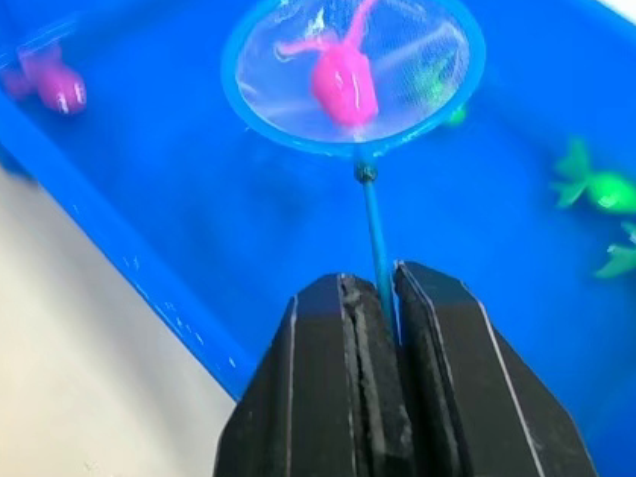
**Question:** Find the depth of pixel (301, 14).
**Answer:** Maybe 0.179 m.

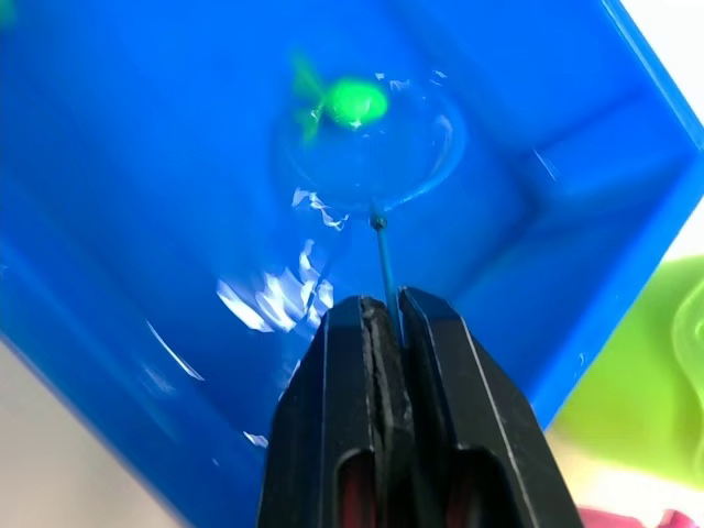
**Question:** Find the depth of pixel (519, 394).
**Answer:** Maybe 0.064 m.

